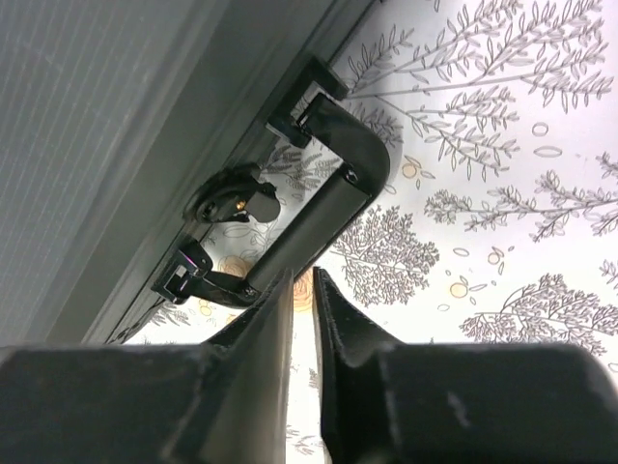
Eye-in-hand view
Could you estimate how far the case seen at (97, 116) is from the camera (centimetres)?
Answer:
13.1 cm.
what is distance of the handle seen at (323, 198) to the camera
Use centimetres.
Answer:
19.5 cm.
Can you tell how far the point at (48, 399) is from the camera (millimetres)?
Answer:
31 mm.
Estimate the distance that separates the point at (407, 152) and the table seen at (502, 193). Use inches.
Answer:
2.0 in.
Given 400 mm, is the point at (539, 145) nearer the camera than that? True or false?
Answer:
True.
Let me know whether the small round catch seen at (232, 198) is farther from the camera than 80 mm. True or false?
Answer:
True.
